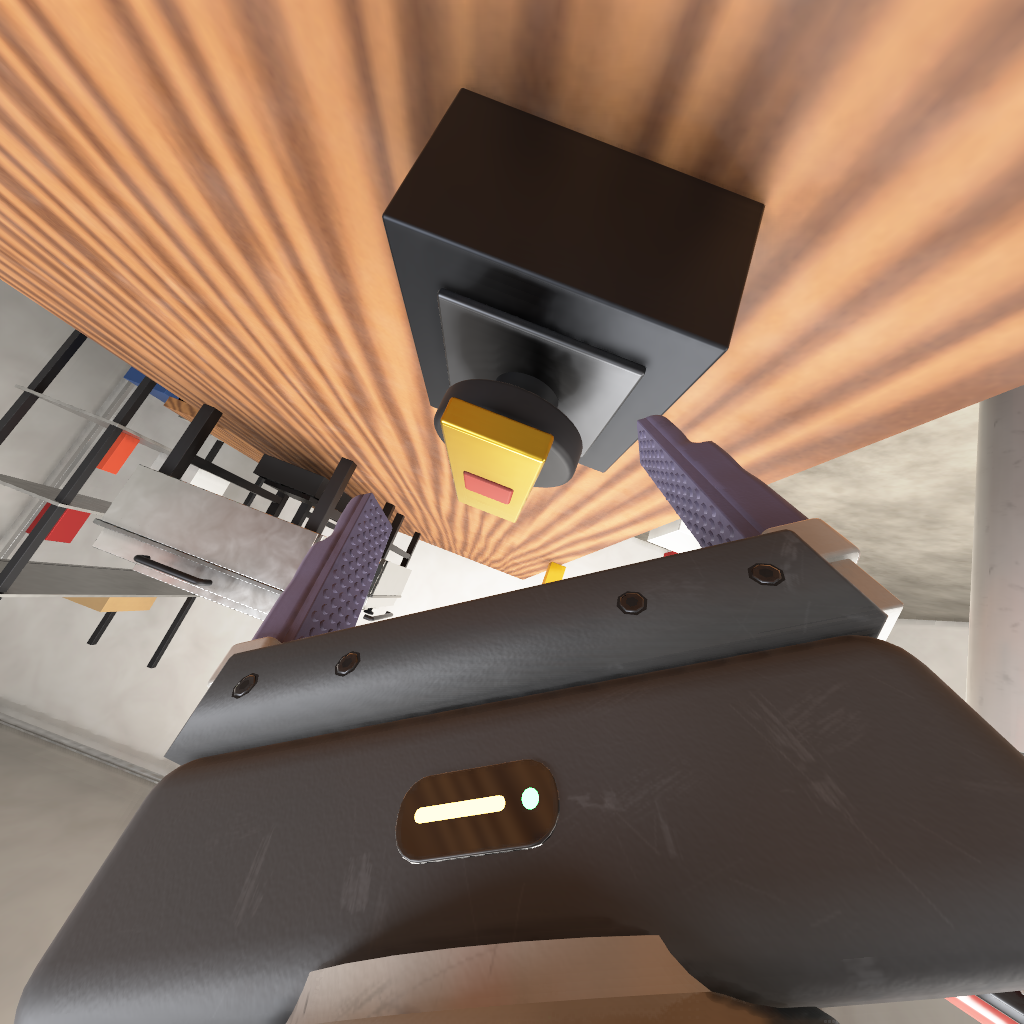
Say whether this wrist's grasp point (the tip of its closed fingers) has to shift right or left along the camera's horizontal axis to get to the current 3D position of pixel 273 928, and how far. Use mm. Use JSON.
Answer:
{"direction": "left", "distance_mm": 22}

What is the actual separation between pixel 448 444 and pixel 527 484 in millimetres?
44

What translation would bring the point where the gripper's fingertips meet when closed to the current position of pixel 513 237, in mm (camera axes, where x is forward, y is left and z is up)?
(5, -4, 105)

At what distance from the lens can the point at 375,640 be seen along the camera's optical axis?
67mm

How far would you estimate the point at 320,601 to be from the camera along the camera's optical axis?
0.347 ft

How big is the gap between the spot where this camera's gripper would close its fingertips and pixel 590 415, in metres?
0.10

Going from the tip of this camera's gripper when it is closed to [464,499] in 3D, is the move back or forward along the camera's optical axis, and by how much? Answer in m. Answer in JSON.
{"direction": "forward", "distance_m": 0.111}

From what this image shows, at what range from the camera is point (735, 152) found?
6.43 inches

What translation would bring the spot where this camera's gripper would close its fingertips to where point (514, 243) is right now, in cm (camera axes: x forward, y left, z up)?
(0.5, -0.4, 10.2)

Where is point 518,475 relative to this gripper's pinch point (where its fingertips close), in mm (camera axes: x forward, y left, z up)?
(24, -6, 3)

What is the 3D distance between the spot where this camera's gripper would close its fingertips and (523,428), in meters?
0.02

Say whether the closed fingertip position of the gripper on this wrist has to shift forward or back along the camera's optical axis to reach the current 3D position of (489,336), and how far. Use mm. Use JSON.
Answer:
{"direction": "forward", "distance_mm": 39}

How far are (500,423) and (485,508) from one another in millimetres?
118

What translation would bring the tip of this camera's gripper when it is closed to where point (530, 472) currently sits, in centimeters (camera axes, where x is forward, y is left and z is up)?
(1.5, -1.1, 0.4)

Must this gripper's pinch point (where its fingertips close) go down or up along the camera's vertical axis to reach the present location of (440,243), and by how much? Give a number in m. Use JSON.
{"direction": "up", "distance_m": 0.102}

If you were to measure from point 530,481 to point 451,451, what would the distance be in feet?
0.14

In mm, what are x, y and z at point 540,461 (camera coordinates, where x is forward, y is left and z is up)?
(152, -12, 21)

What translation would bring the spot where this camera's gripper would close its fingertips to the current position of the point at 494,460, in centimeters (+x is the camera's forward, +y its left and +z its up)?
(1.7, 0.5, 1.0)

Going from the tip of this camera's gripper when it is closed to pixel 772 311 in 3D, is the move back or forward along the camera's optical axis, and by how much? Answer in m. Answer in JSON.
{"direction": "forward", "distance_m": 0.071}

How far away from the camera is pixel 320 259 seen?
0.32m
